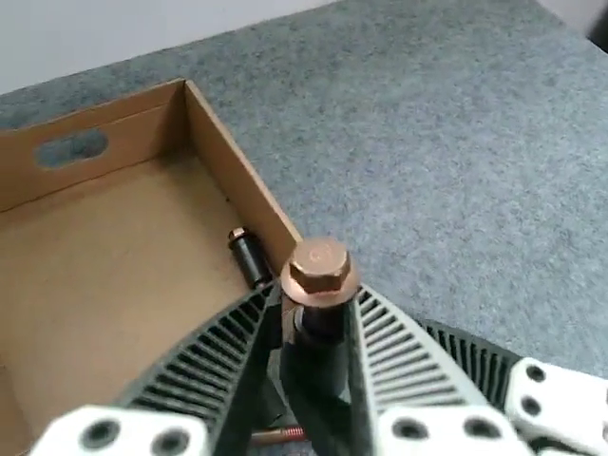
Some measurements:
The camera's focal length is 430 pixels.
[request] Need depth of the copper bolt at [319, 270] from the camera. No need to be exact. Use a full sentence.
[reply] From the viewpoint of this photo, the copper bolt at [319, 270] is 11 cm away.
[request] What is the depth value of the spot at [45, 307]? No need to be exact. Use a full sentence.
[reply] The distance between the lens and the spot at [45, 307] is 28 cm.
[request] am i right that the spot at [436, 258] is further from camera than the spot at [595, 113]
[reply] No
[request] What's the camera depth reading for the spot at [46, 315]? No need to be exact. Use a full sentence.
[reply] In this image, the depth of the spot at [46, 315] is roughly 27 cm.
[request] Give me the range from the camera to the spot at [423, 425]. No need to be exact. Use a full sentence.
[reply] The spot at [423, 425] appears at a camera distance of 7 cm.
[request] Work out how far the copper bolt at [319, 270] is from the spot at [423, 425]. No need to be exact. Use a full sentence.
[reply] The distance separating the copper bolt at [319, 270] and the spot at [423, 425] is roughly 5 cm.
